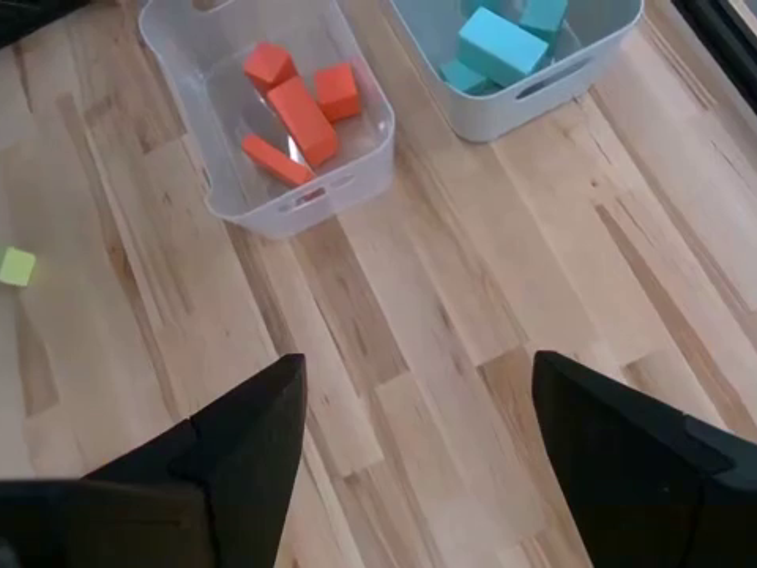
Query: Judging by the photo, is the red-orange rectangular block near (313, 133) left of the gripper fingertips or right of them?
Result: left
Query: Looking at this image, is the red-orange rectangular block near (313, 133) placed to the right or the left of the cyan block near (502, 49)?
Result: left
